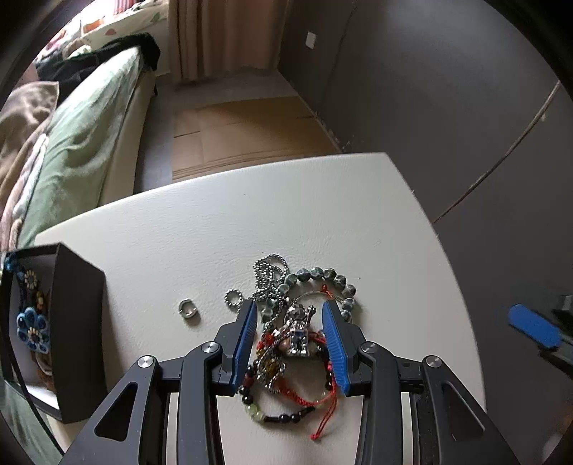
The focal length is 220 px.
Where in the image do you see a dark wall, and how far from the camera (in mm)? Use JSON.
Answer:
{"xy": [448, 107], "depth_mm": 348}

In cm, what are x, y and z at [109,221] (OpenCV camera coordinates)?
(-16.2, -2.4, 15.0)

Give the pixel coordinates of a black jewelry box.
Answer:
(72,322)

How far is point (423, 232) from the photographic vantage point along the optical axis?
0.610 feet

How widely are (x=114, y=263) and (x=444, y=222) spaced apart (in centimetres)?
66.3

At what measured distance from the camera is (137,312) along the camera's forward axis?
128 millimetres

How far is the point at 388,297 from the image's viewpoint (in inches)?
6.20

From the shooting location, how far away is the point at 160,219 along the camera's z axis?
159mm

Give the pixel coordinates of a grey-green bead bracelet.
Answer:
(322, 277)

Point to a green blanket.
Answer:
[79,143]

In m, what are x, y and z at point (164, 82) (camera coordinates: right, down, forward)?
(-0.795, -1.075, 0.946)

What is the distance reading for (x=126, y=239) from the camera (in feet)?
0.483

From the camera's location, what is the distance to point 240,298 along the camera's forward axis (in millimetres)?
143

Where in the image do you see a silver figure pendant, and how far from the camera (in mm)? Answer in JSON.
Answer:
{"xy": [297, 332], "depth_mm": 127}

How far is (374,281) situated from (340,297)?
3.3 cm

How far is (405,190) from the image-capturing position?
0.204 meters

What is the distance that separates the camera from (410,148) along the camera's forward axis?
520 millimetres

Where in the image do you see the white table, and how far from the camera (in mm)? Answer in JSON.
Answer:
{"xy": [251, 221], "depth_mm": 169}

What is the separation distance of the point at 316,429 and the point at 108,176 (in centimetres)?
59.0

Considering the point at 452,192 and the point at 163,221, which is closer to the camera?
the point at 163,221

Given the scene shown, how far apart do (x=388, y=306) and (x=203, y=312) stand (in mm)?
136

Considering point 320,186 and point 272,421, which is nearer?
point 272,421

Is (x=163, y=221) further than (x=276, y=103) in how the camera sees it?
No
